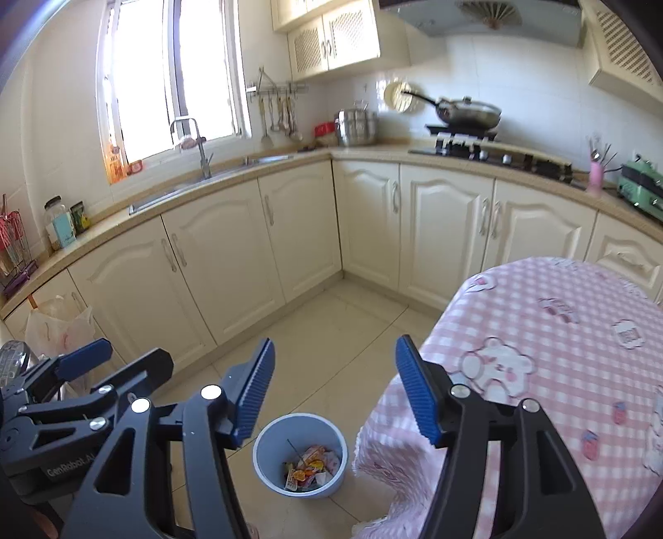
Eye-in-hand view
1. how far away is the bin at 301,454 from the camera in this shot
about 68.6 cm
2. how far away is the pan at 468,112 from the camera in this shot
about 80.0 cm
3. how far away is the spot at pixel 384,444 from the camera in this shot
about 23.6 cm
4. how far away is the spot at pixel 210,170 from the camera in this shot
about 126.0 cm
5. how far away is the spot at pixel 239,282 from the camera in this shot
about 108.9 cm
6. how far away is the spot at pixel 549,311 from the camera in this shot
about 24.5 cm
